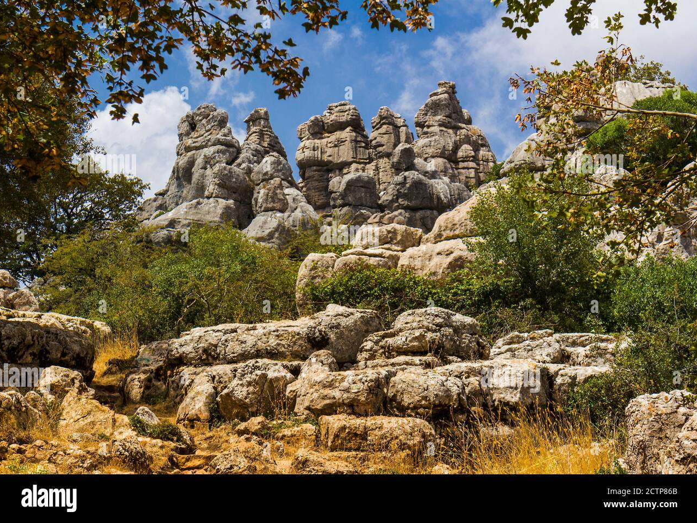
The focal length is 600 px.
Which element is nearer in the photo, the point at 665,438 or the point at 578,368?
the point at 665,438

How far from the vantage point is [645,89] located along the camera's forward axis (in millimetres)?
39128

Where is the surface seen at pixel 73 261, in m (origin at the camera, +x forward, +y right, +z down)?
(23.39, -10.80, -0.01)

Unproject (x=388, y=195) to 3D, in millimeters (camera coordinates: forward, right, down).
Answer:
(52026, 3489, -5762)

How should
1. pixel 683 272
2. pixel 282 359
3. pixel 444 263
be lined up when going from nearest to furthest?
pixel 282 359 < pixel 683 272 < pixel 444 263

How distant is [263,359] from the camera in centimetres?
1076

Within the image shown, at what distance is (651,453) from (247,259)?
16490 mm

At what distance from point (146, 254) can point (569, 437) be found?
21.3m

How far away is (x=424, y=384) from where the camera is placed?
812 centimetres

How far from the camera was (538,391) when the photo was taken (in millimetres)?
8707

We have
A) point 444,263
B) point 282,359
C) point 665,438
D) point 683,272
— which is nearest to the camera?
point 665,438

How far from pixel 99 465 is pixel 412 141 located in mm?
64964

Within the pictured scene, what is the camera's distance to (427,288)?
52.0 ft

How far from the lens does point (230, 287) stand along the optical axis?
663 inches

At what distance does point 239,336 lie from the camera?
37.4 ft

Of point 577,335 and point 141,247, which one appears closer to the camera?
point 577,335

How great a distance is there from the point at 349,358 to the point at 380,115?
2314 inches

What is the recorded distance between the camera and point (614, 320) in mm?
15030

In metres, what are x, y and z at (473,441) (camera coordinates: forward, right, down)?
(7.86, 1.65, 2.37)

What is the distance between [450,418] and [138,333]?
11073mm

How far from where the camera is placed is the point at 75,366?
11.2 metres

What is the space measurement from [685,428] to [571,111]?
3561 millimetres
